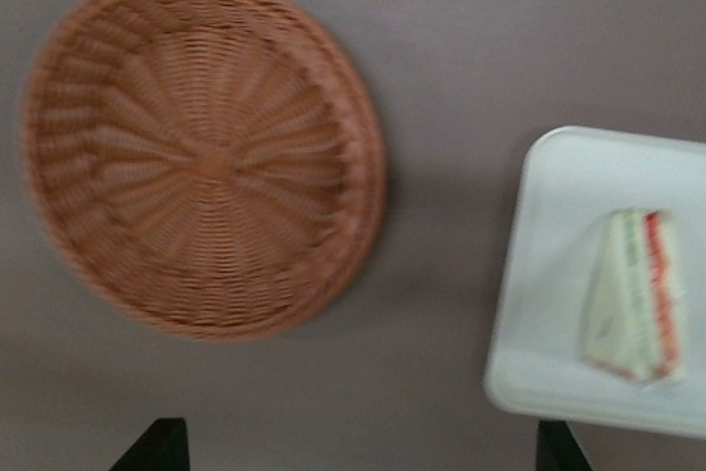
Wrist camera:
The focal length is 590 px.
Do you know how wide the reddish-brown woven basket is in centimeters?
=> Approximately 28.8 centimeters
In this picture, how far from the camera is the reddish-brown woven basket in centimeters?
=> Approximately 49.9 centimeters
